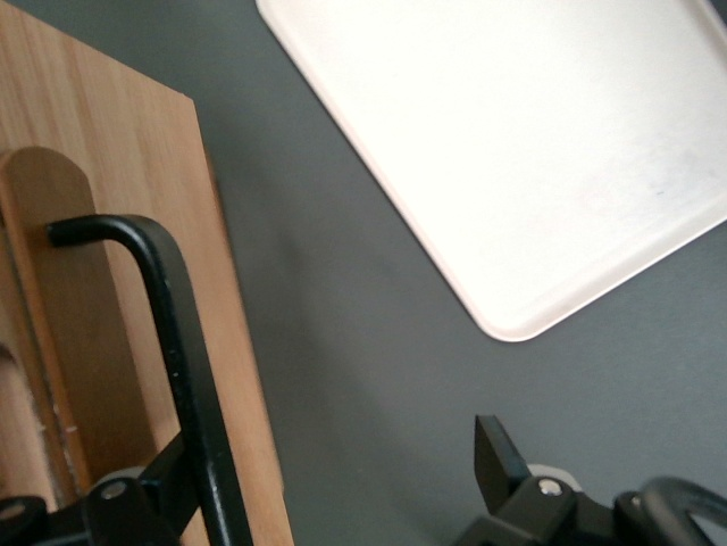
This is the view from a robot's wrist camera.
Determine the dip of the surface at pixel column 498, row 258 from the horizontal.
roughly 0°
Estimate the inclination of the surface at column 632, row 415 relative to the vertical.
roughly 90°
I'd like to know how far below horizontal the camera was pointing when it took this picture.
roughly 77°
